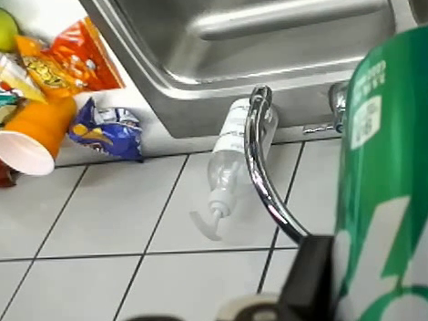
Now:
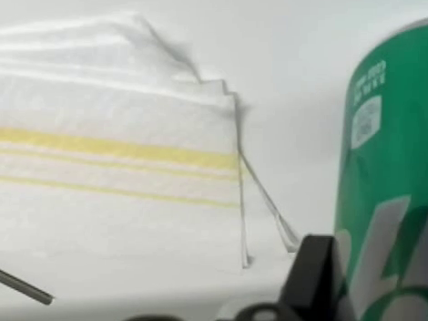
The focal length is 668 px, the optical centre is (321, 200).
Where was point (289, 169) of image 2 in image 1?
out of view
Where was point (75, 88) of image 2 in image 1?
out of view
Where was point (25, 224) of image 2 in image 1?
out of view
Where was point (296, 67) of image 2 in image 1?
out of view
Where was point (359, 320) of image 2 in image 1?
moved
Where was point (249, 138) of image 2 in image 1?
out of view
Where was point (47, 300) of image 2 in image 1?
out of view
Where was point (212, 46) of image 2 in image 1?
out of view
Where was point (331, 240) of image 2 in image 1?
on the gripper
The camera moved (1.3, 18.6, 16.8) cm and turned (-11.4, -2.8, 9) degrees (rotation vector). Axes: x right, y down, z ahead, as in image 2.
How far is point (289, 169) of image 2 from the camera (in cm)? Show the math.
Same point in image 1: out of view, so can't triangulate
Depth ≈ 24.5 cm
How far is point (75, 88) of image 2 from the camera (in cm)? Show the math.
Same point in image 1: out of view, so can't triangulate
Depth ≈ 21.2 cm
